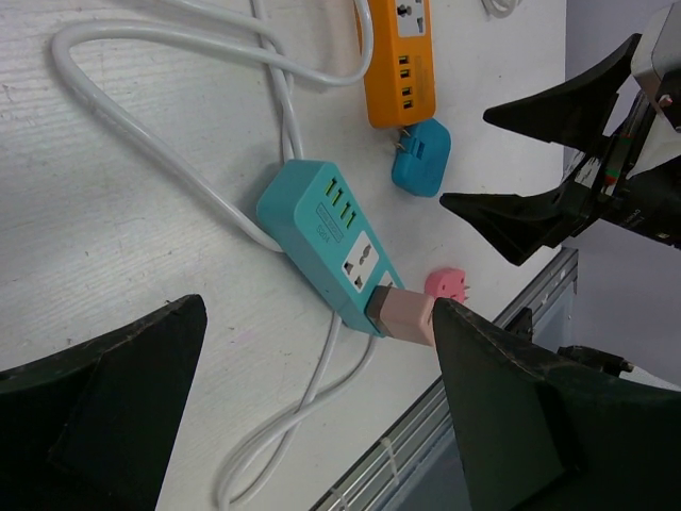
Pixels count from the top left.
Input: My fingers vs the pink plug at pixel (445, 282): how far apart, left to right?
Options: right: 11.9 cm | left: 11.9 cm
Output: right: 11.9 cm
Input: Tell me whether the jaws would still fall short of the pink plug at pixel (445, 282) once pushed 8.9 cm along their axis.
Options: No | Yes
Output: Yes
